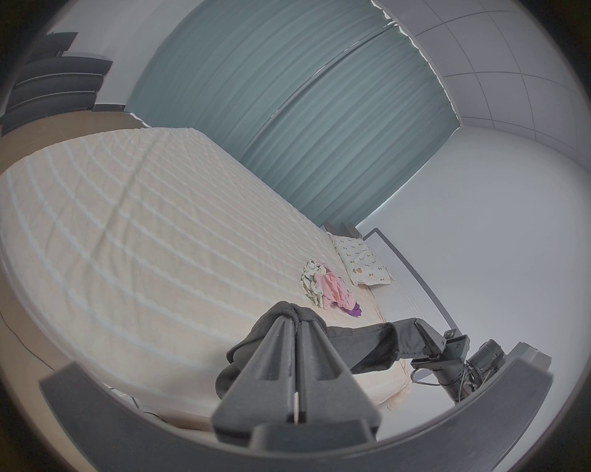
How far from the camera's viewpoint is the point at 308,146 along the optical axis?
5.023 feet

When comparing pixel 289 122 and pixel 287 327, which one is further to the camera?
pixel 289 122

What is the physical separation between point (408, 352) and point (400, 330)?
0.039 metres

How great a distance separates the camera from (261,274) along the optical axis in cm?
54.4

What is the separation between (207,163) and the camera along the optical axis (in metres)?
0.810

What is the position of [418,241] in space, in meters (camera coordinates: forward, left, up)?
(1.253, -1.154, -0.057)

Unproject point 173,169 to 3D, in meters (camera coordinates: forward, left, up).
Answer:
(0.540, 0.503, 0.278)

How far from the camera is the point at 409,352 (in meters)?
0.170

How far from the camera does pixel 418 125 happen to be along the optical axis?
1.381 meters

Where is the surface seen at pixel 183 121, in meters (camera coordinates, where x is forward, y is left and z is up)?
(1.249, 1.177, 1.218)

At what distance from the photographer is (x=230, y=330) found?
32.3 cm

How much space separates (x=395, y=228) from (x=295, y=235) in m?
1.201

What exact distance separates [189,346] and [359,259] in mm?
1407

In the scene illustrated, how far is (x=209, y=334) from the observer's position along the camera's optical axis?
280 mm

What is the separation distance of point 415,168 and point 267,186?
6.240ft

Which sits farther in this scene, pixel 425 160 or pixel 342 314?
pixel 425 160

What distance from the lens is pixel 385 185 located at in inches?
71.49

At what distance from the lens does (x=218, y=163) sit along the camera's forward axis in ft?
3.023

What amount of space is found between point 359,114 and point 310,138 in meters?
0.605

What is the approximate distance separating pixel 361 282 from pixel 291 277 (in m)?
0.794

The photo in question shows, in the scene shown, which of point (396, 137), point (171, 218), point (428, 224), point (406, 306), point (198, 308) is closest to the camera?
point (198, 308)

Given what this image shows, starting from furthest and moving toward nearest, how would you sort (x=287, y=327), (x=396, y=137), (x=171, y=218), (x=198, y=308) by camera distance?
1. (x=396, y=137)
2. (x=171, y=218)
3. (x=198, y=308)
4. (x=287, y=327)

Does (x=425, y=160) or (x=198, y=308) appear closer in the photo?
(x=198, y=308)
